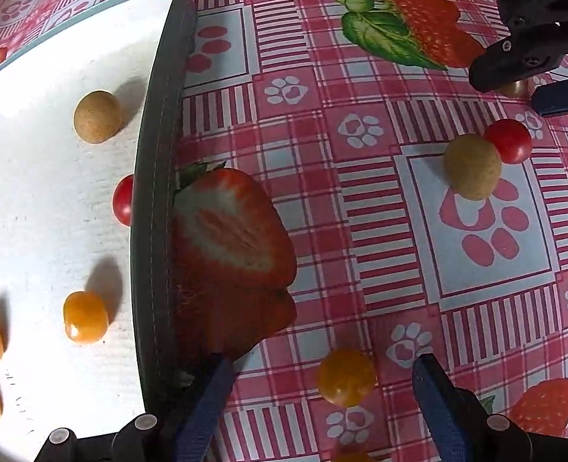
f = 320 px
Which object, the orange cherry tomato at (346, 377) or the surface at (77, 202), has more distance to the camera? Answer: the surface at (77, 202)
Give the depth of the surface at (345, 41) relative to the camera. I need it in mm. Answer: about 148 millimetres
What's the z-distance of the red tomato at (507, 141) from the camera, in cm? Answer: about 11.2 centimetres
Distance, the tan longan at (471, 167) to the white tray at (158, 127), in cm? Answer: about 12.2 centimetres
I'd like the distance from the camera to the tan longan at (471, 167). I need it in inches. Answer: about 4.2 inches
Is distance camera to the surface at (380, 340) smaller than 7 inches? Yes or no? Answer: yes
